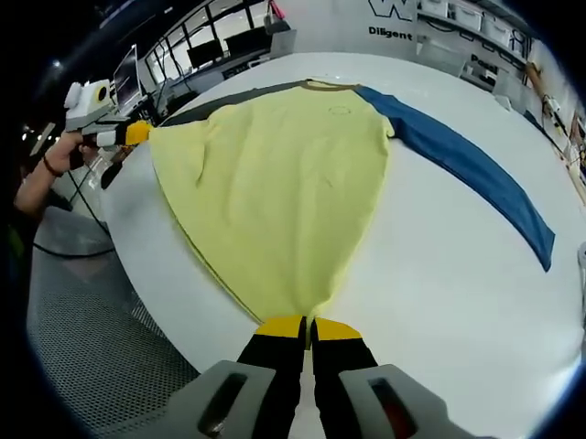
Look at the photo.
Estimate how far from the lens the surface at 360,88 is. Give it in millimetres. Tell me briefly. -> 295 mm or so.
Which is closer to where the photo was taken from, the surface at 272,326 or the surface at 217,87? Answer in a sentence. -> That would be the surface at 272,326.
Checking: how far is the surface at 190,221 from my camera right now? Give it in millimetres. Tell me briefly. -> Around 176 mm.
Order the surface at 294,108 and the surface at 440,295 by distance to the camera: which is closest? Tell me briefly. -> Closer: the surface at 440,295
